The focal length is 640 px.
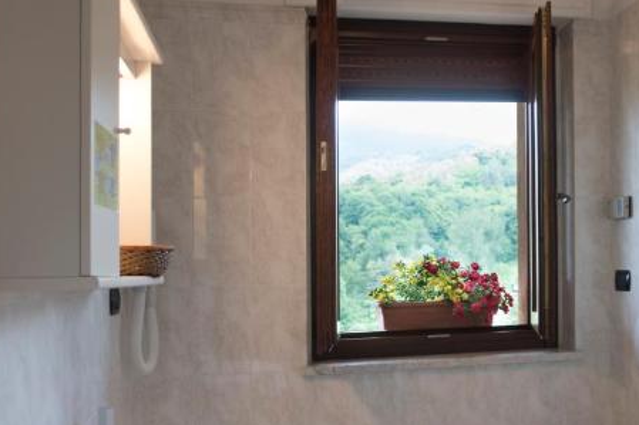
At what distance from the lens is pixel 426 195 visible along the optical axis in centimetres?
271

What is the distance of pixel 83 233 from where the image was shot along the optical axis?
1.21 metres

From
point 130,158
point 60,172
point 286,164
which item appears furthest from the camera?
point 286,164

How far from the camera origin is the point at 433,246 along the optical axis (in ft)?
8.78

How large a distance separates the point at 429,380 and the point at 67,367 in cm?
135

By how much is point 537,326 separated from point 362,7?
1.45 m

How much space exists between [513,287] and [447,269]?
335 mm

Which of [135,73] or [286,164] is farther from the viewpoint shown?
[286,164]

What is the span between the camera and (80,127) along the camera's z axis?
1.24m

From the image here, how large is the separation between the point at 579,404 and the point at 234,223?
155cm

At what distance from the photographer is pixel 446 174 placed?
107 inches

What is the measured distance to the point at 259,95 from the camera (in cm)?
248

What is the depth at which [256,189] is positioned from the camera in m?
2.44

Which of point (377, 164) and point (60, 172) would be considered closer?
point (60, 172)

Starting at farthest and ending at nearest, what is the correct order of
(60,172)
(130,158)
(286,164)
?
(286,164) > (130,158) > (60,172)

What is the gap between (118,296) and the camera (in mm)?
2220

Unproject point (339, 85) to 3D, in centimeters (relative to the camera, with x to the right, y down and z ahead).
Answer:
(9, -49, 268)

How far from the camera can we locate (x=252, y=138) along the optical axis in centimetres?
246

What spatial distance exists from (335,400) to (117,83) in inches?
55.7

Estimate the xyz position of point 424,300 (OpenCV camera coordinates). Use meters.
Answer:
(0.44, 0.37, 2.57)

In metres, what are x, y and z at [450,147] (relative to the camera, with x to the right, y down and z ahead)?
(0.56, -0.27, 2.74)

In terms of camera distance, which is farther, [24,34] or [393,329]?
[393,329]

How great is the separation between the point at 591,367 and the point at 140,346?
5.71 feet
